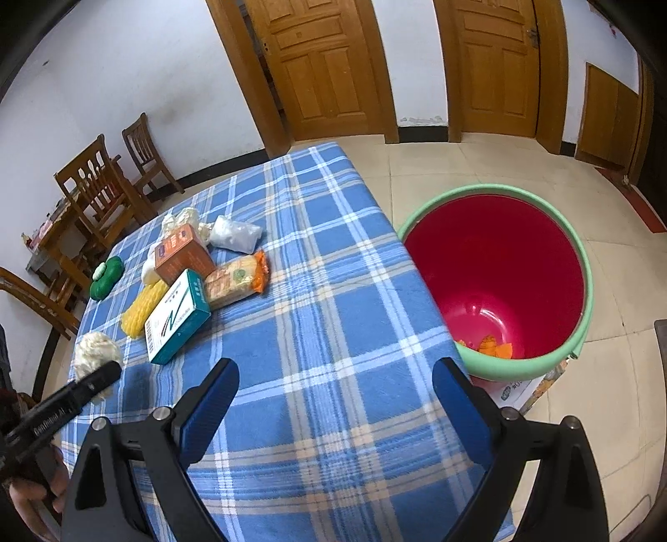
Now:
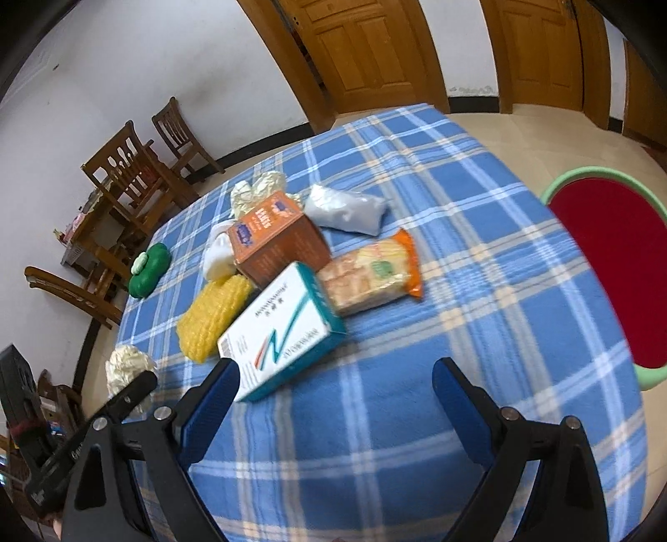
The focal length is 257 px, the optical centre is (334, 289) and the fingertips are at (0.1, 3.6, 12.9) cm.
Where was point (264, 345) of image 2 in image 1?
[166, 320]
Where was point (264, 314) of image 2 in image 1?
[169, 302]
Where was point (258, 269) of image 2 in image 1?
[167, 273]
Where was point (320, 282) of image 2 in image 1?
[203, 283]
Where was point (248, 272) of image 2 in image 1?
[162, 276]
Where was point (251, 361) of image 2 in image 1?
[159, 332]
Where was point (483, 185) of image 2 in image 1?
[341, 211]
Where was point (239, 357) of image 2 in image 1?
[154, 330]
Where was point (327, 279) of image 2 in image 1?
[209, 282]
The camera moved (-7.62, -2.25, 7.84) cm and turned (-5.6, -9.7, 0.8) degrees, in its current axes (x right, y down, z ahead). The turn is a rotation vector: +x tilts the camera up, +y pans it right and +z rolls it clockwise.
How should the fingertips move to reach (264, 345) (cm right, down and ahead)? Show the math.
Match in image 1: (166, 320)
Lens distortion: too large to triangulate
Depth ~ 14.2 cm
Right of the camera ~ -4.1 cm
Down from the camera ~ 3.2 cm
Offset = (right, down, depth) - fingertips = (-4.1, 3.2, 14.2) - (0.1, 3.6, 12.9) = (-4.2, -0.4, 1.3) cm
Between the fingers? maybe
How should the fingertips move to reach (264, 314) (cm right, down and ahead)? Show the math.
Match in image 1: (169, 302)
Lens distortion: too large to triangulate
Depth ~ 14.7 cm
Right of the camera = (x - centre x) * depth / focal length = (264 - 334) * 14.7 / 257 = -4.0 cm
Down from the camera = (y - centre y) * depth / focal length = (314 - 289) * 14.7 / 257 = 1.4 cm
Offset = (right, down, depth) - fingertips = (-4.0, 1.4, 14.7) - (0.1, 3.6, 12.9) = (-4.1, -2.2, 1.8) cm
Between the fingers? no
